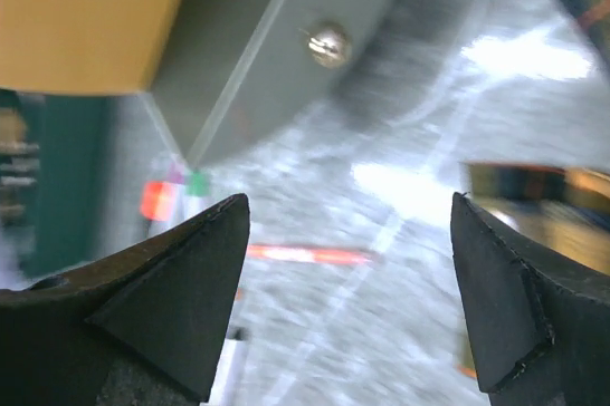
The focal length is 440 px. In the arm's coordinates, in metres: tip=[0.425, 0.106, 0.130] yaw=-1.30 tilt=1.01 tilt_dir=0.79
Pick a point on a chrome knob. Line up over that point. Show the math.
Chrome knob: at (330, 47)
Going straight down, the gripper lands at: (483, 177)
Offset right in the picture: about -0.055 m
Offset up in the picture: about 0.067 m
Picture right, in the arm's axes = (cos(yaw), sin(yaw)) = (cos(-1.30), sin(-1.30)) = (0.267, -0.964)
Picture up, in the arm's axes = (-sin(yaw), cos(yaw)) = (0.964, 0.267)
Move = offset right * picture right + offset up * picture up = -0.055 * (0.267, -0.964) + 0.067 * (0.964, 0.267) = (0.050, 0.071) m
Target = tip + move = (0.425, 0.106) + (0.050, 0.071) = (0.475, 0.177) m
Length of the move = sqrt(0.050^2 + 0.071^2) = 0.087 m
Lined up before the move (within 0.02 m)? 0.087 >= 0.02, so no
